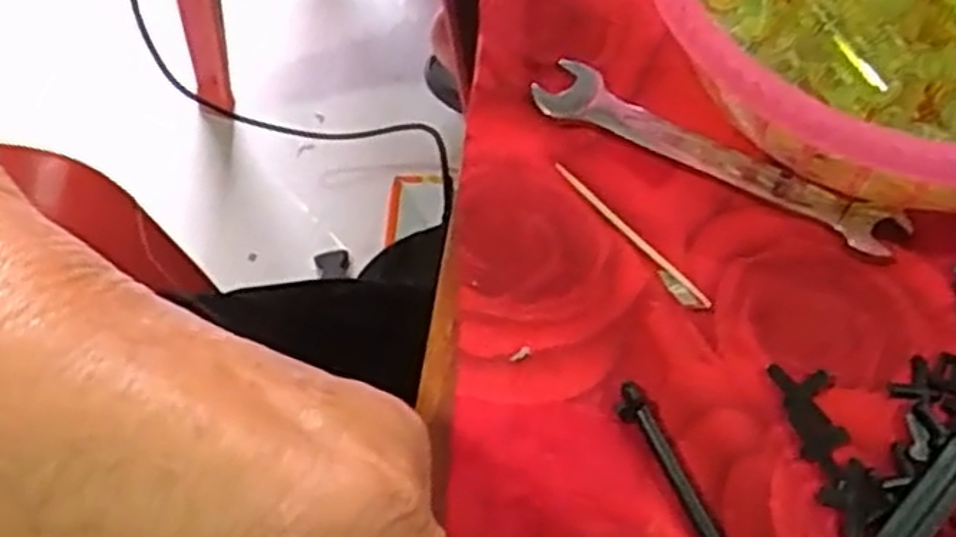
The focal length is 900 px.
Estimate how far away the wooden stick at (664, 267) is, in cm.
26.6
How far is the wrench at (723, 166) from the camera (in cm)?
27.6
